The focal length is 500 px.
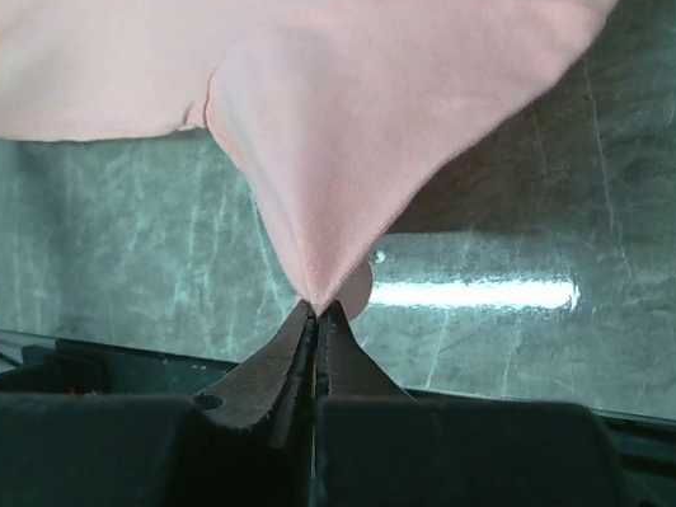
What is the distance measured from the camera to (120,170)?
0.42 meters

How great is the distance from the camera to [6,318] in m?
0.65

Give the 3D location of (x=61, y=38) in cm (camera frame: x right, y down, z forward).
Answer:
(-24.3, -18.9, 43.3)

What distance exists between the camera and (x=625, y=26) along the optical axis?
188 mm

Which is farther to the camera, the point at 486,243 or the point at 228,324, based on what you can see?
the point at 228,324

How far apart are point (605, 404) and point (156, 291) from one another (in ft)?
1.11

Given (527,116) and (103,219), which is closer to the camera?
(527,116)

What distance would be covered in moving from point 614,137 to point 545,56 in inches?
1.74

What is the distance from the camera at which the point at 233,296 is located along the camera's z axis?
1.170 ft

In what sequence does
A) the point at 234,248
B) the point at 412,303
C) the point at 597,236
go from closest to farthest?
the point at 597,236 < the point at 412,303 < the point at 234,248

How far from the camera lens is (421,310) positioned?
0.863 feet

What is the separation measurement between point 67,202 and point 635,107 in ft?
1.61

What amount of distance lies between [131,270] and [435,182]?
0.997ft

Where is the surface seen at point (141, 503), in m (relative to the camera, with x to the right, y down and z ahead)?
(-0.012, 0.015, 0.030)

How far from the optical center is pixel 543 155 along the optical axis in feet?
0.70

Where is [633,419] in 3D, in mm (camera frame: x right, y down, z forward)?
(124, 70, 208)

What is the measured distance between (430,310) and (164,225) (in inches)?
9.28

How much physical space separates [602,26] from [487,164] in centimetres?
7.0

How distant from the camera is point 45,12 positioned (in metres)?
0.45

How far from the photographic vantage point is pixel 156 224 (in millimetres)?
402

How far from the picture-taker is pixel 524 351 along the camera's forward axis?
232 mm

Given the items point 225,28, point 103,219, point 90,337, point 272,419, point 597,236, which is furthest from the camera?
point 90,337

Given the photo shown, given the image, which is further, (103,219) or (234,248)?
(103,219)
